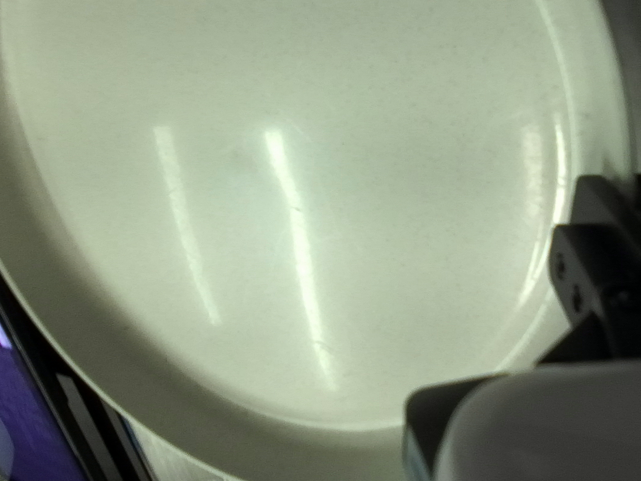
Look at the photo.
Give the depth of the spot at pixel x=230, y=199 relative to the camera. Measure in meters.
0.221 m
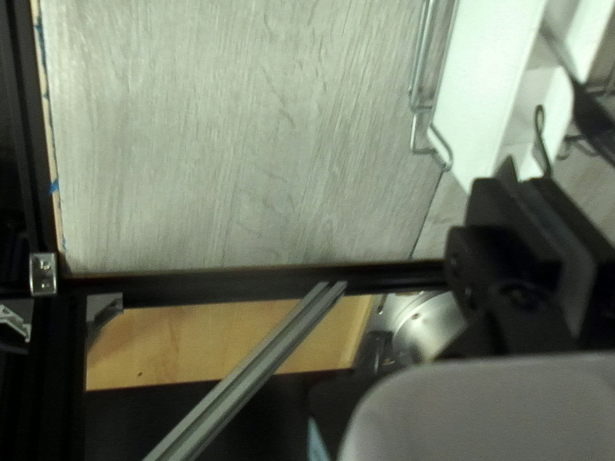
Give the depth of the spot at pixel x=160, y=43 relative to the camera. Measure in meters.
0.381 m
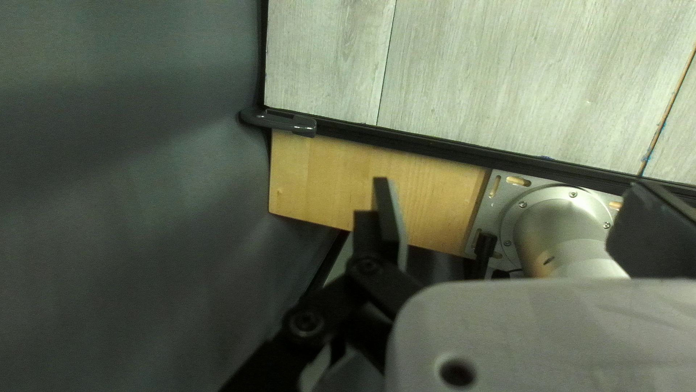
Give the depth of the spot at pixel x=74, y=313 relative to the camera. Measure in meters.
0.324 m
